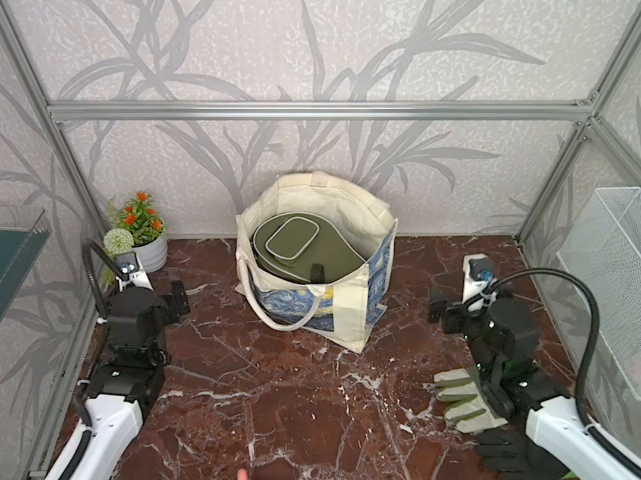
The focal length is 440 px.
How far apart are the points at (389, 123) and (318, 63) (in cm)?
22.0
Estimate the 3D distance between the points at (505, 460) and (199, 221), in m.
0.936
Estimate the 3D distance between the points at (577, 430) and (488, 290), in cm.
21.5
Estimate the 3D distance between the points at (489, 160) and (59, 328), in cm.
113.0
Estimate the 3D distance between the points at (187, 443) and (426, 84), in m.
0.904
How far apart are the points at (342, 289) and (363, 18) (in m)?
0.528
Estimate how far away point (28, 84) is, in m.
0.891
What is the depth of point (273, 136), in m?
1.040
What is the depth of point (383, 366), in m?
0.982
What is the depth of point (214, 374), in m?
0.969
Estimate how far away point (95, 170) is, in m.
1.094
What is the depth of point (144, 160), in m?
1.082
